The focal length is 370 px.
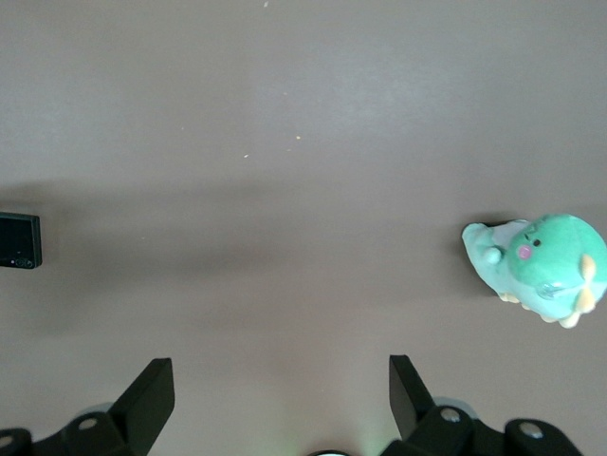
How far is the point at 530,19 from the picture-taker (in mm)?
490

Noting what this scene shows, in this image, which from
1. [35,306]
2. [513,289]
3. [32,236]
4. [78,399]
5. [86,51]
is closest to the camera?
[513,289]

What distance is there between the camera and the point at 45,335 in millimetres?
609

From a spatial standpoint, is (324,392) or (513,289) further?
(324,392)

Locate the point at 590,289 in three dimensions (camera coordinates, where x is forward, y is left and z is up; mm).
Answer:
(393, -307, -65)

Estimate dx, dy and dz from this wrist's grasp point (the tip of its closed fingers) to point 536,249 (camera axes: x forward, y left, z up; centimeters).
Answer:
(24.3, -26.9, 3.8)

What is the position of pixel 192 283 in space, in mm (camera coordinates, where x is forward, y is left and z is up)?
(585, 182, -86)

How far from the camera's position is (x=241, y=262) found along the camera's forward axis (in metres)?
0.576

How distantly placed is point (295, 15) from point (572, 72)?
0.391m

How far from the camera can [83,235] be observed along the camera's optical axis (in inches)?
22.28

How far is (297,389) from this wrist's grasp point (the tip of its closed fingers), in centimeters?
51.5

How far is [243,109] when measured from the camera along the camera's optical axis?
1.706ft

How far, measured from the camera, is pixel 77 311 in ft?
1.961

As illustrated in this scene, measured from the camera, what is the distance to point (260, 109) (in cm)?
52.0

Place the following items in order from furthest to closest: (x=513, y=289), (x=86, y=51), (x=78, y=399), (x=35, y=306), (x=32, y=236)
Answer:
1. (x=78, y=399)
2. (x=35, y=306)
3. (x=32, y=236)
4. (x=86, y=51)
5. (x=513, y=289)

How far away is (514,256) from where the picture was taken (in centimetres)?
43.3

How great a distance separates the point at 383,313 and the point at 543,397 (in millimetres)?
332

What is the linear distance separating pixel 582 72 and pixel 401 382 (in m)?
0.583

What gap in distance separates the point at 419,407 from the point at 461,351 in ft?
1.866

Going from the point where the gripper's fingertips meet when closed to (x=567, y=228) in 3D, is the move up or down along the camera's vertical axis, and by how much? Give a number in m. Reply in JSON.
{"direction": "up", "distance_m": 0.061}

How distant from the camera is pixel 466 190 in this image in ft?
1.797

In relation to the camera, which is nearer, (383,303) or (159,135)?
(159,135)

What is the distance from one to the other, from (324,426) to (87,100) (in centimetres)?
64.9

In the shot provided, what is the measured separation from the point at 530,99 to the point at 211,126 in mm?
456

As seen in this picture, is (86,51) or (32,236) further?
(32,236)

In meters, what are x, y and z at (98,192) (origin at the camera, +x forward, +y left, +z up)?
(0.549, 0.313, 0.056)

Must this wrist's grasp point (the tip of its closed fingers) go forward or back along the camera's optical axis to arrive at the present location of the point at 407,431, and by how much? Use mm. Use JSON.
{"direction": "back", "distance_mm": 35}
